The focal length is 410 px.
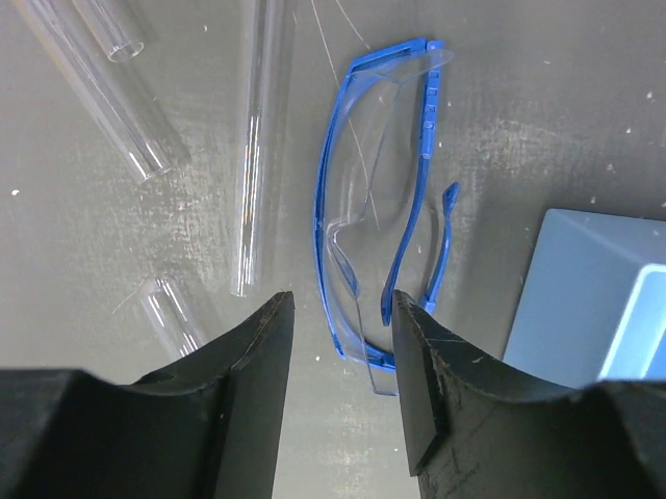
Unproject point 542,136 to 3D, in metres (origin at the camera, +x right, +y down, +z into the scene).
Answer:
(0.085, -0.048, 0.169)

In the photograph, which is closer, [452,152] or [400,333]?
[400,333]

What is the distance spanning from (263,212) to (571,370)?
0.453 feet

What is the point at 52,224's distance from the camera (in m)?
0.198

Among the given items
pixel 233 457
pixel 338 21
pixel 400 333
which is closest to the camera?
pixel 233 457

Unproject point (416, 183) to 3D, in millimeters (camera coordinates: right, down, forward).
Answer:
(34, -29, 179)

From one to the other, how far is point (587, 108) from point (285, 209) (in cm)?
13.4

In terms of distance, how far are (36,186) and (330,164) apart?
5.57 inches

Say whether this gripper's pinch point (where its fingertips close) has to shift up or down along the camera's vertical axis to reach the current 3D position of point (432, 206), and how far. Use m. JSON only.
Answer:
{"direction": "up", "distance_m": 0.039}

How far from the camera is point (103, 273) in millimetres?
205

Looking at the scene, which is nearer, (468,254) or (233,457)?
(233,457)

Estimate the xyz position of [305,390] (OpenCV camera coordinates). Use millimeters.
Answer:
(-18, 76, 220)

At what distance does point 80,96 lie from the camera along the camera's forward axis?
0.176m

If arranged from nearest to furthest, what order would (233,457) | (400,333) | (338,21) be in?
(233,457) → (400,333) → (338,21)

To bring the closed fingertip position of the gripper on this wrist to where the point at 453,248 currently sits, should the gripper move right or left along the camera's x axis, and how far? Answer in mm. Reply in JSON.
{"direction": "right", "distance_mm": 52}

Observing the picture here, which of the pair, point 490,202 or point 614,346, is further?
point 490,202

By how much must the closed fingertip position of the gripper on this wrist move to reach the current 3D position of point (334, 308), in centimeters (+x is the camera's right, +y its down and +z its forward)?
(-0.3, 1.0, 5.3)

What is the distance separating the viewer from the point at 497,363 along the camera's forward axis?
0.273 ft

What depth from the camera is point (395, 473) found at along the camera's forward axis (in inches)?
9.28

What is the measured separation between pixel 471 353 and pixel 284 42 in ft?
0.461

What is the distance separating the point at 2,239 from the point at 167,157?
3.99 inches

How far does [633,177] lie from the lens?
0.562ft

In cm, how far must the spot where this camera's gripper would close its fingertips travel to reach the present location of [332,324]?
5.9

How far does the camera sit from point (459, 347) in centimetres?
9.2

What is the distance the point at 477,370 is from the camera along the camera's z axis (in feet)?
0.253

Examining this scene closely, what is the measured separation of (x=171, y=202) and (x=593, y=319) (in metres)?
0.177

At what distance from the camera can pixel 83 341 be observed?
0.220m
